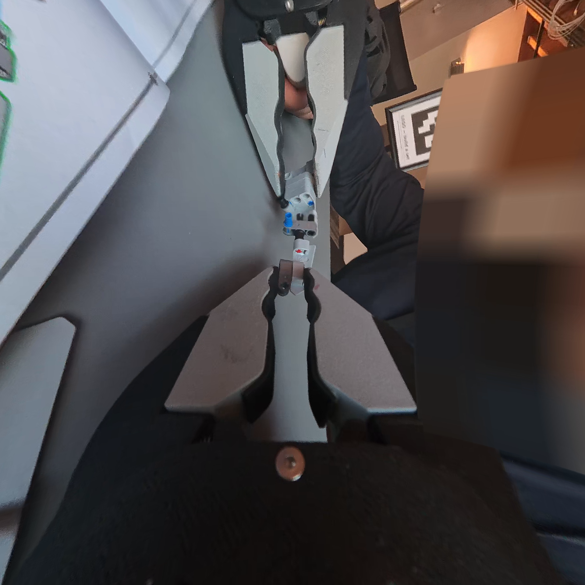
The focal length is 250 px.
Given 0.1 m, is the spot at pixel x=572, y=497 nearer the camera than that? no
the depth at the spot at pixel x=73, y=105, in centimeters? I'd say 6.7 cm.
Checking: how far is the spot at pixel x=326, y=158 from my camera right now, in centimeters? Somewhere near 18.1 cm.
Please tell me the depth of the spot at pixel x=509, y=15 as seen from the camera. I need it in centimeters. It's 373.9 cm away.
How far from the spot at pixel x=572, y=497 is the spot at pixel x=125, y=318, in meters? The distance is about 0.368 m.
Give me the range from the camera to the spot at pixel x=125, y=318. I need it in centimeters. The depth is 9.0 cm.
